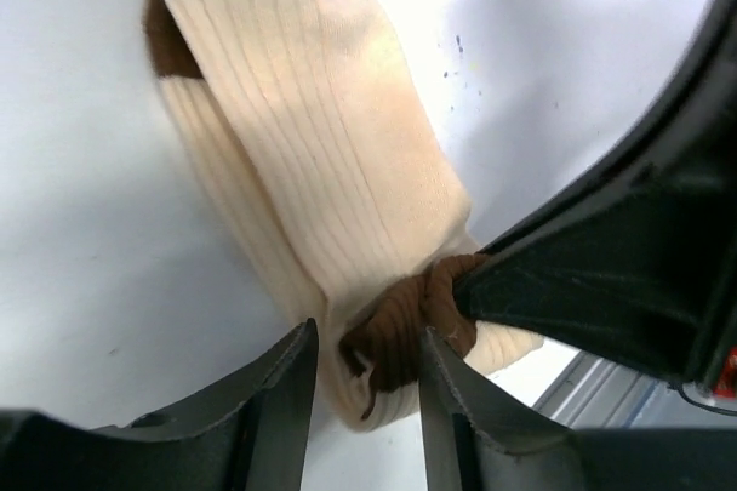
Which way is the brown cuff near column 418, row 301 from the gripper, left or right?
Right
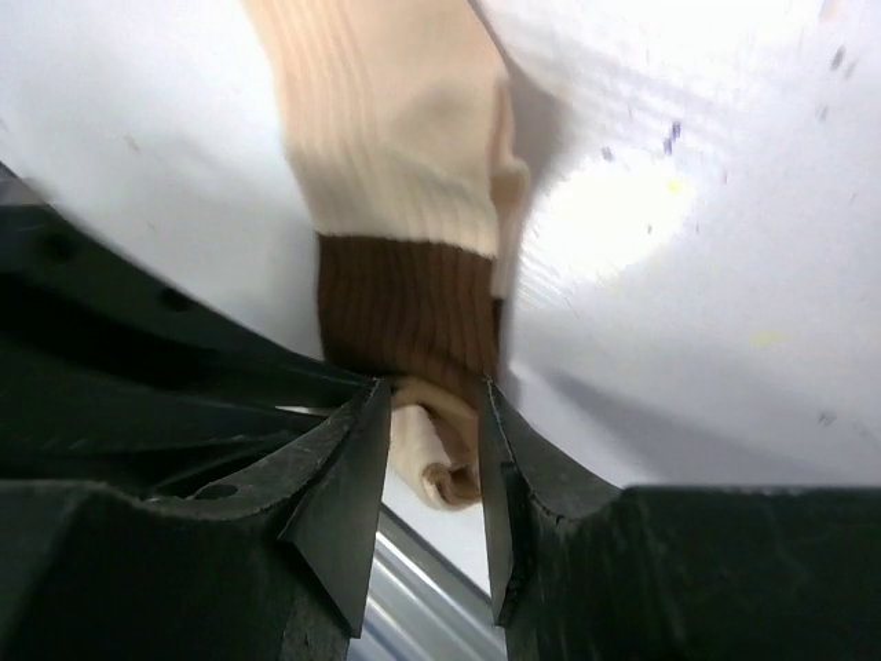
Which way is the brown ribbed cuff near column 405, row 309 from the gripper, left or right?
Left
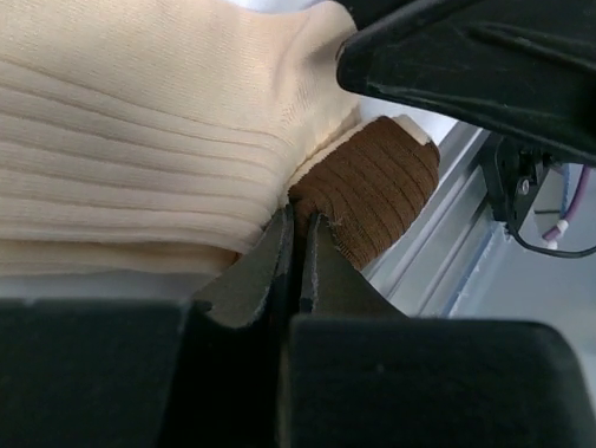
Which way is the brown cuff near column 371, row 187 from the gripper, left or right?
Right
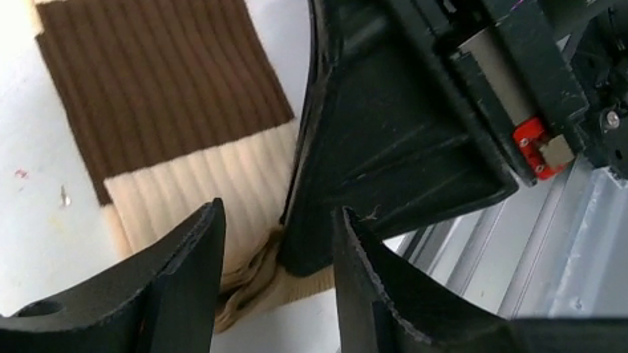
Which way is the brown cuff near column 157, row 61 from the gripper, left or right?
Left
